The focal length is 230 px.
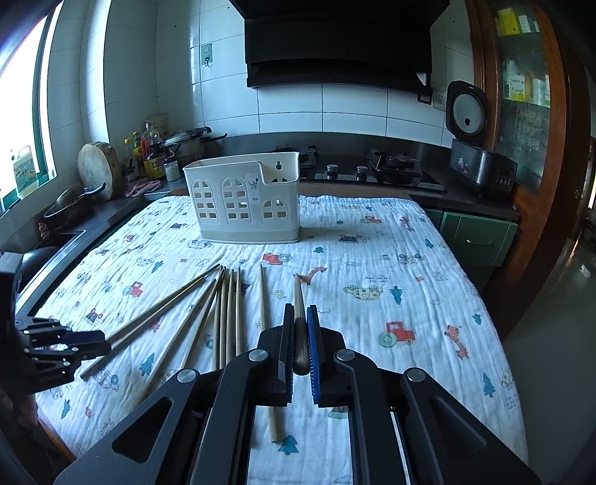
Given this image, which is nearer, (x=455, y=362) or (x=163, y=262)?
(x=455, y=362)

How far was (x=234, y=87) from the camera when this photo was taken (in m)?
0.947

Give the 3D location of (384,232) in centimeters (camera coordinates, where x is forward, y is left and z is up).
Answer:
(41.6, -16.7, 4.1)

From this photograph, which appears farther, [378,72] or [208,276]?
[378,72]

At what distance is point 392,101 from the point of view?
0.892 meters

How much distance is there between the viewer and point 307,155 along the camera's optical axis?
33.99 inches

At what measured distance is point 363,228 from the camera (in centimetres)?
43.2

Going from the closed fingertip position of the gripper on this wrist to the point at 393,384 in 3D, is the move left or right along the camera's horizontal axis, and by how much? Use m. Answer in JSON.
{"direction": "right", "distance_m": 0.031}

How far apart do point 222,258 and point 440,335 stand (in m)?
0.336

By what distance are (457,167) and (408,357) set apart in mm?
925

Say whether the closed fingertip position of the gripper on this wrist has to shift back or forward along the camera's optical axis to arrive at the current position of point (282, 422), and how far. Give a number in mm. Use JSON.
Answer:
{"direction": "forward", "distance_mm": 30}

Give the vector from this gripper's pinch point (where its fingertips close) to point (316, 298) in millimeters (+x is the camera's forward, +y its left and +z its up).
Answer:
(155, -23, -19)

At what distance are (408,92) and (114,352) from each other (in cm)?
138.5

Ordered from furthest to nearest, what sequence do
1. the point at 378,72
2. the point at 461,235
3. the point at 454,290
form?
the point at 378,72 → the point at 461,235 → the point at 454,290

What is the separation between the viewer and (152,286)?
30.7 centimetres

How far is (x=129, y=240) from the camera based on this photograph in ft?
1.444

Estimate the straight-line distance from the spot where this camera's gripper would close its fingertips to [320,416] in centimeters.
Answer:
11.2

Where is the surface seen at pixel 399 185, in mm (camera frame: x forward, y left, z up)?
(705, -352, 233)

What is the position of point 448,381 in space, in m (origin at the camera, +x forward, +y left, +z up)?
(0.171, -0.156, -0.131)

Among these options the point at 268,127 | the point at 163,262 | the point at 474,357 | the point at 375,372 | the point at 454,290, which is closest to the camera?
the point at 375,372

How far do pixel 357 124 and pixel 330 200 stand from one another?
28.70 inches

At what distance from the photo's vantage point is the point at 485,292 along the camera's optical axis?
797 millimetres

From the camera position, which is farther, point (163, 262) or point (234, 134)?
point (234, 134)

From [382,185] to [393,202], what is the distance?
0.663 feet

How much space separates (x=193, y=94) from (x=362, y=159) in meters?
1.012

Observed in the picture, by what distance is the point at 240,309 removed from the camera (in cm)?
26.8

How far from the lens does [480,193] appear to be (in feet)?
2.212
